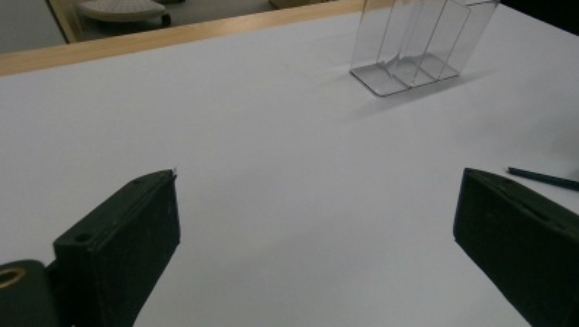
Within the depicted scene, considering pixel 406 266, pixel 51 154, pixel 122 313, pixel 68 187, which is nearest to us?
pixel 122 313

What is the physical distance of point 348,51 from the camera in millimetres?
389

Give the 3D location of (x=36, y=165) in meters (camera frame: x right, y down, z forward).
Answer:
(-0.192, 0.002, 0.232)

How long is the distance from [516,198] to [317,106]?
24.4 centimetres

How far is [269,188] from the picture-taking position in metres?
0.233

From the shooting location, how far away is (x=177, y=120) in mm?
279

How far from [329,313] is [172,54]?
0.317 meters

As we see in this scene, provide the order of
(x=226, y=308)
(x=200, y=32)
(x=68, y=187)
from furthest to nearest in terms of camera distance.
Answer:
(x=200, y=32) > (x=68, y=187) > (x=226, y=308)

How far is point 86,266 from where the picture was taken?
5.7 cm

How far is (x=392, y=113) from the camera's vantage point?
307 mm

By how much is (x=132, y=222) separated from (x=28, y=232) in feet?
0.604

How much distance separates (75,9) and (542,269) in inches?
77.66

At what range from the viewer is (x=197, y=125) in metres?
0.277

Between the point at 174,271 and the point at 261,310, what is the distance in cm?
5.7

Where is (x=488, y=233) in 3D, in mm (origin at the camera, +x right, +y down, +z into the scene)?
(51, 18, 81)

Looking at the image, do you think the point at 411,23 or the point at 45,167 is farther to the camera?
the point at 411,23

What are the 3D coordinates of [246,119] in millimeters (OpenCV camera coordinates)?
(-39, -40, 286)

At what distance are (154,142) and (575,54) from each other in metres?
0.543

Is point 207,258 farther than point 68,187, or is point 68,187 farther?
point 68,187

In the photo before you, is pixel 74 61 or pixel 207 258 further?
pixel 74 61

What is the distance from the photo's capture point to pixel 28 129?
0.257 m

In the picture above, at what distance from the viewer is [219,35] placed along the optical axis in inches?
16.92

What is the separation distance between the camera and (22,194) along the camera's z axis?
21.3cm
